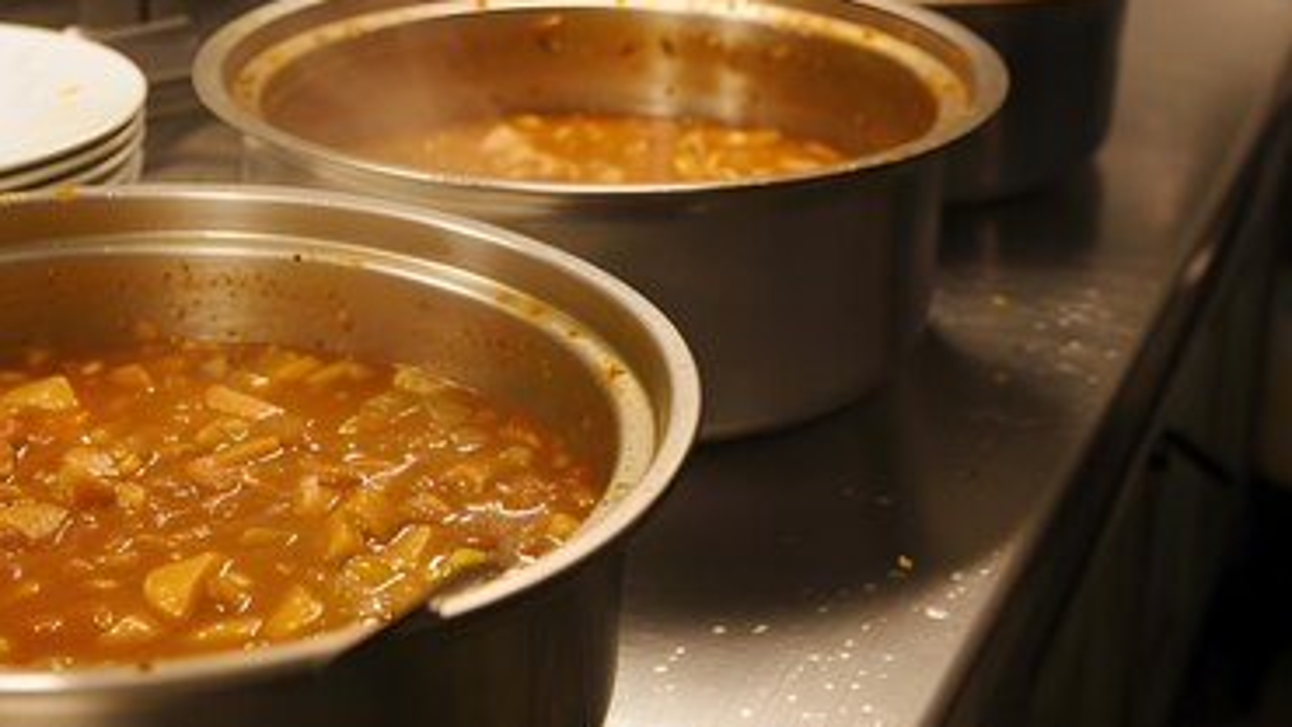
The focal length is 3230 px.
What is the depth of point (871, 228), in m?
1.303
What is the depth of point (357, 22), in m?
1.535
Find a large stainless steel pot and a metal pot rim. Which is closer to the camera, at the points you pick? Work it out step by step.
Large stainless steel pot: at (647, 50), depth ≈ 160.4 cm
Metal pot rim: at (26, 679), depth ≈ 97.5 cm
Comparison: 97.5 < 160.4
Closer: metal pot rim
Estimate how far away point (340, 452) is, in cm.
122.5
